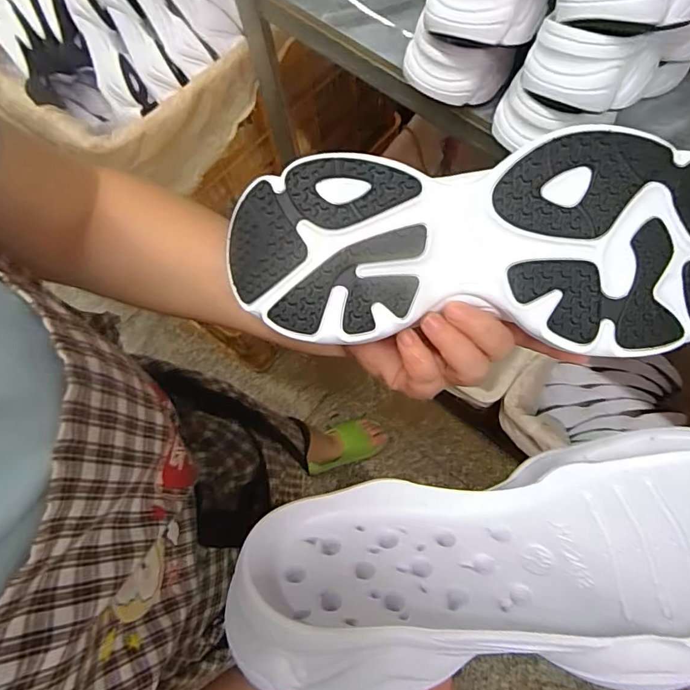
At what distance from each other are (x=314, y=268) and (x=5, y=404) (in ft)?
0.466

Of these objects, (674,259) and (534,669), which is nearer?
(674,259)

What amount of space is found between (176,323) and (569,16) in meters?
1.269

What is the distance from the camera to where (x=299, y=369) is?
141.0cm

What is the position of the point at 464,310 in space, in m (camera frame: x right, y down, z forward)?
(0.064, -0.018, 0.254)

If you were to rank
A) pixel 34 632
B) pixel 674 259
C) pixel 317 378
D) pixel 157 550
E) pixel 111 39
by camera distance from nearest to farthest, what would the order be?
pixel 34 632, pixel 674 259, pixel 157 550, pixel 111 39, pixel 317 378

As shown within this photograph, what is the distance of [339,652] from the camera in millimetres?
185

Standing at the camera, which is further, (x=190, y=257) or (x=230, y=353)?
(x=230, y=353)

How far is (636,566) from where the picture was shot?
0.218 meters

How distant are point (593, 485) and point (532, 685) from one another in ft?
3.591

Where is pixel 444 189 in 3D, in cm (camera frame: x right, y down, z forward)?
(5.2, -7.8, 25.0)

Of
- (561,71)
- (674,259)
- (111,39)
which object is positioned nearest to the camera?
(674,259)

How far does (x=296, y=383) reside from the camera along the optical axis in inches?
54.70

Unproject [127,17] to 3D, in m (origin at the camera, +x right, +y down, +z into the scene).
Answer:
(-0.300, -0.455, 0.758)

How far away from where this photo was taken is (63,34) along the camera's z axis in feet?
2.472

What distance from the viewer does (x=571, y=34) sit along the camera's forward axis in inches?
13.88

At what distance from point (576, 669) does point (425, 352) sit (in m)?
0.163

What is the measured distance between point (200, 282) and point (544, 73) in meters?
0.301

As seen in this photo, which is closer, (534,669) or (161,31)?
(161,31)

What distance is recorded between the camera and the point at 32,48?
0.723 meters

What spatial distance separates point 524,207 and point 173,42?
72.0 cm

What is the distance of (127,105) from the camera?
760mm

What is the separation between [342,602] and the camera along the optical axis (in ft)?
0.696
